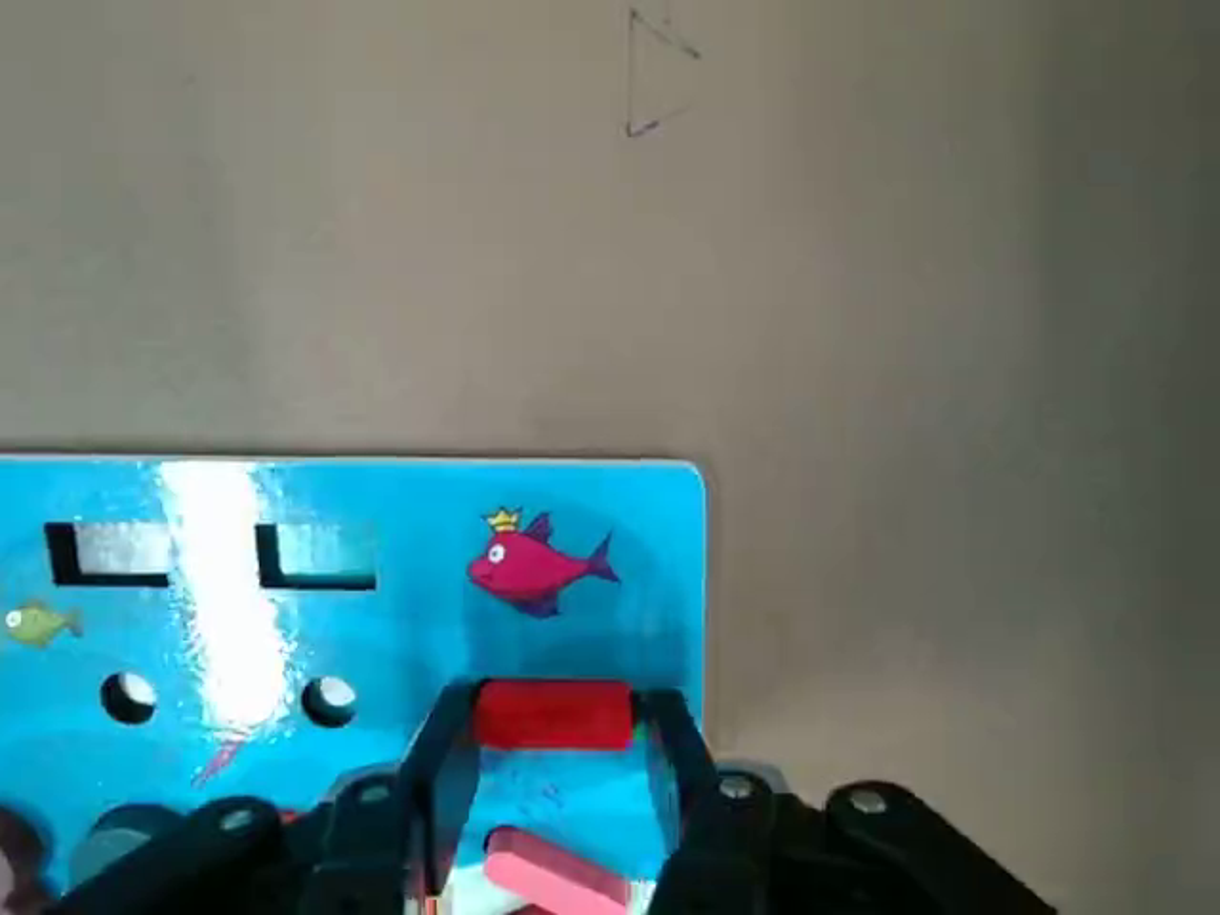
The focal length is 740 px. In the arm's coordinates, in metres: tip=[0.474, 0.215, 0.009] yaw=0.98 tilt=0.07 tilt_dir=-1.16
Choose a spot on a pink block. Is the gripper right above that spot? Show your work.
Pink block: pixel (527, 866)
Spot straight below the gripper: (572, 719)
Error right in the image ~ -0.010 m
Error up in the image ~ -0.036 m
Image right, in the arm's axes = (cos(yaw), sin(yaw)) = (cos(0.98), sin(0.98)) = (0.557, 0.830)
Image up, in the arm's axes = (-sin(yaw), cos(yaw)) = (-0.830, 0.557)
Move = error right * image right + error up * image up = -0.010 * (0.557, 0.830) + (-0.036) * (-0.830, 0.557) = (0.024, -0.028) m
Target = tip + move = (0.474, 0.215) + (0.024, -0.028) = (0.498, 0.187) m
Length of the move = sqrt(0.024**2 + (-0.028)**2) = 0.037 m
Lined up (within 0.02 m)? 0.037 >= 0.02, so no
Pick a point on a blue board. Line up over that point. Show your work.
Blue board: pixel (311, 570)
Spot straight below the gripper: (572, 719)
Error right in the image ~ -0.056 m
Error up in the image ~ 0.030 m
Image right, in the arm's axes = (cos(yaw), sin(yaw)) = (cos(0.98), sin(0.98)) = (0.557, 0.830)
Image up, in the arm's axes = (-sin(yaw), cos(yaw)) = (-0.830, 0.557)
Move = error right * image right + error up * image up = -0.056 * (0.557, 0.830) + 0.030 * (-0.830, 0.557) = (-0.056, -0.030) m
Target = tip + move = (0.474, 0.215) + (-0.056, -0.030) = (0.418, 0.185) m
Length of the move = sqrt((-0.056)**2 + (-0.030)**2) = 0.064 m
Lined up to begin with (within 0.02 m)? 0.064 >= 0.02, so no
